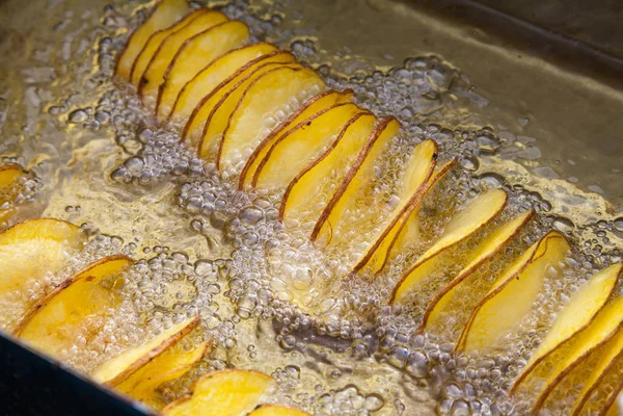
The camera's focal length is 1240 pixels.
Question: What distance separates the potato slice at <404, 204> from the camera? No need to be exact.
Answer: 16 inches

